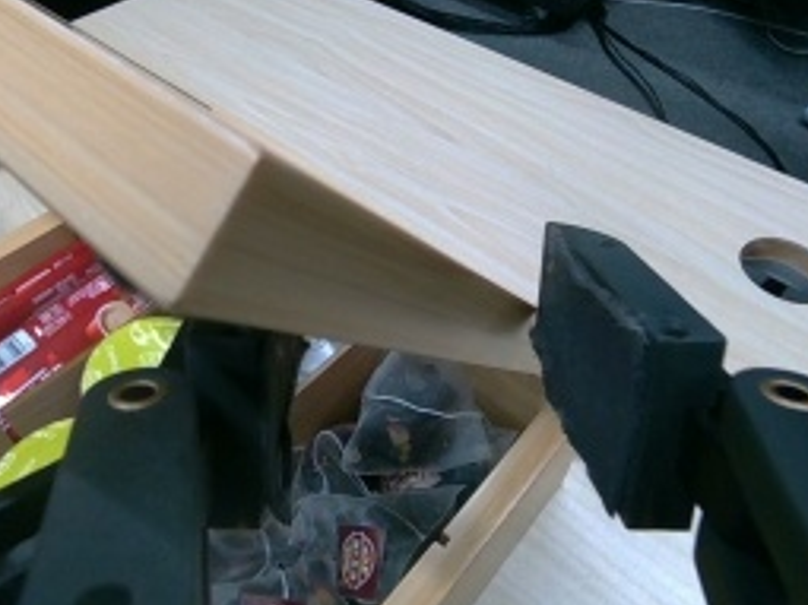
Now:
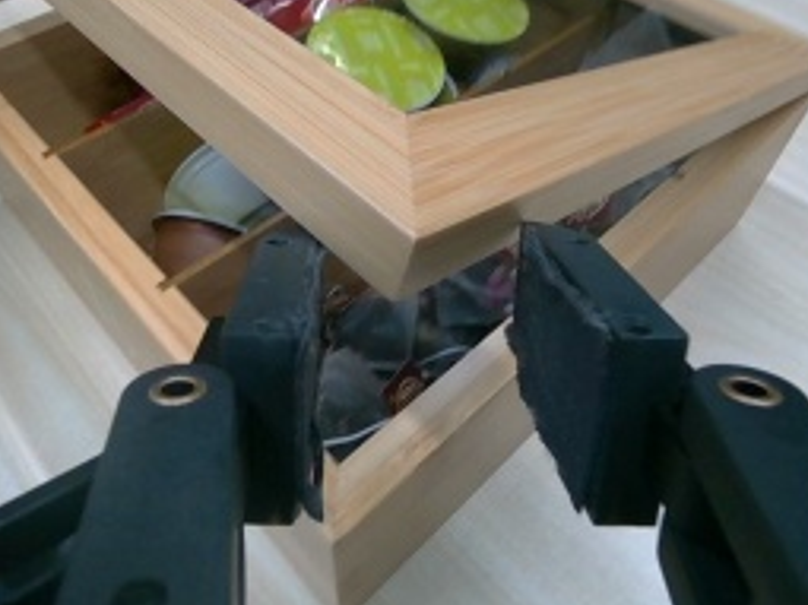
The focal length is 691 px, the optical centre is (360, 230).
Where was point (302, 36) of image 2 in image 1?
[83, 360]
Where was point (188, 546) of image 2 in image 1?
on the gripper
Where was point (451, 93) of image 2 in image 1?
hidden
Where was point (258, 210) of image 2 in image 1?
hidden
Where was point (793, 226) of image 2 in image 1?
hidden
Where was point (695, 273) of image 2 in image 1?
[516, 555]
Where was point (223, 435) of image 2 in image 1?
on the gripper
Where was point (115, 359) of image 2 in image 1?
out of view
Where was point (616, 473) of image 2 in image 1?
on the gripper
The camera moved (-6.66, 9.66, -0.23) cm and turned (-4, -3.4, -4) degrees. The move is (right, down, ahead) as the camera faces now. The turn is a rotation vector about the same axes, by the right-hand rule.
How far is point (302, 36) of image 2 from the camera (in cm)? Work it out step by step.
Match in image 1: (83, 360)
Lens distortion: small
With the camera's turn undone = (83, 360) rotated by (4, 3.4, 4) degrees = (125, 291)
Parallax in y = 291 - 36 = 255 px
Pixels from centre = 291 - 230 = 61 px
Depth = (focal length · move down - pixels from centre · move ahead) / parallax = (691 · 9.66 - 61 · (-0.23)) / 255 = (6675.06 - (-14.03)) / 255 = 6689.09 / 255 = 26.2 cm
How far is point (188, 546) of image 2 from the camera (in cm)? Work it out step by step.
Match in image 1: it moves with the camera, so can't triangulate
Depth by eye ≈ 5.0 cm
